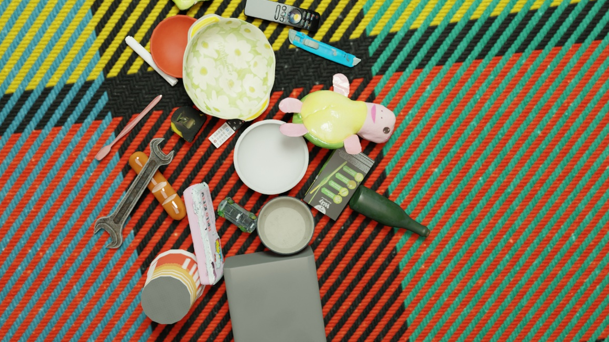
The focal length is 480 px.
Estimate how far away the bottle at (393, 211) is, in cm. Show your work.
Endpoints: (353, 195), (429, 234)
True span ~ 17.7 cm
Span in pixels = sqrt((429 - 353)**2 + (234 - 195)**2) = 85 px
Distance from the camera = focal length * true span / span in pixels = 480 * 17.7 / 85 = 100.0 cm
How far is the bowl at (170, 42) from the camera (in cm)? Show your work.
Endpoints: (182, 14), (167, 74)
True span ~ 12.2 cm
Span in pixels = sqrt((182 - 167)**2 + (74 - 14)**2) = 62 px
Distance from the camera = focal length * true span / span in pixels = 480 * 12.2 / 62 = 94.5 cm
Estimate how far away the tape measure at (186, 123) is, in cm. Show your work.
Endpoints: (195, 108), (178, 134)
True span ~ 6.3 cm
Span in pixels = sqrt((195 - 178)**2 + (134 - 108)**2) = 31 px
Distance from the camera = focal length * true span / span in pixels = 480 * 6.3 / 31 = 97.5 cm
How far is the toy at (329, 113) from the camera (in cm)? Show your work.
Endpoints: (282, 99), (391, 135)
True span ~ 22.5 cm
Span in pixels = sqrt((391 - 282)**2 + (135 - 99)**2) = 115 px
Distance from the camera = focal length * true span / span in pixels = 480 * 22.5 / 115 = 93.9 cm
